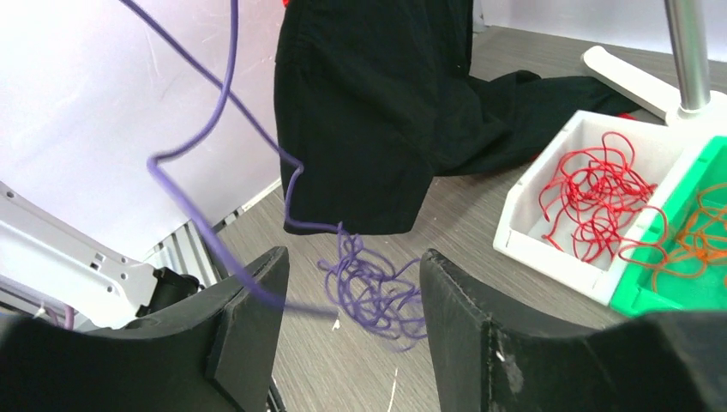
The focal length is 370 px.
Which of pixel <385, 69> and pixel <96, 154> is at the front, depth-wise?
pixel <385, 69>
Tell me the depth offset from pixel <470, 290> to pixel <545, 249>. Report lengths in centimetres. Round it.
27
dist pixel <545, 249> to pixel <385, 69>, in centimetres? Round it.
24
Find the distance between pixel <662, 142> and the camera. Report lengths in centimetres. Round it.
37
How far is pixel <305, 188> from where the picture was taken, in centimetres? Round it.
36
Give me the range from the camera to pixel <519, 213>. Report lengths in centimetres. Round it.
40
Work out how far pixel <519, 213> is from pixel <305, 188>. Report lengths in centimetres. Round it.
23
